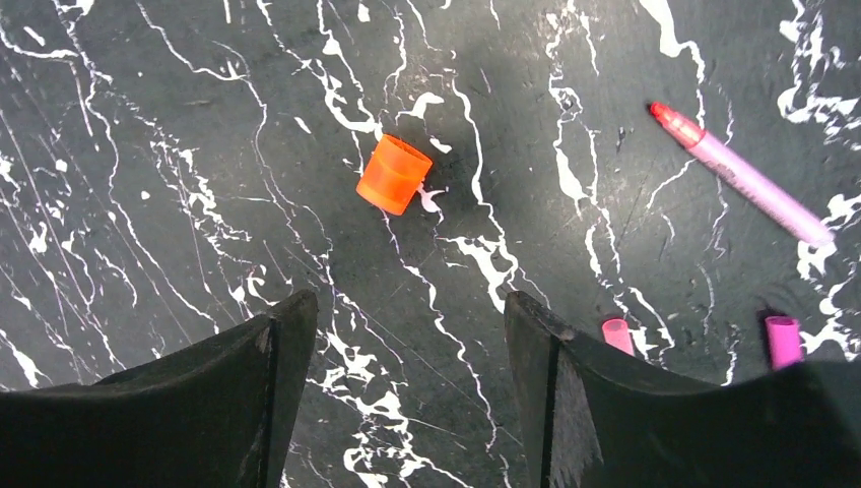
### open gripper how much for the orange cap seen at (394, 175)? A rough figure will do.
~3 centimeters

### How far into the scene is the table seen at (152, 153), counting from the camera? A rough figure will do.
~23 centimeters

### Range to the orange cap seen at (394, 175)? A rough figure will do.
~21 centimeters

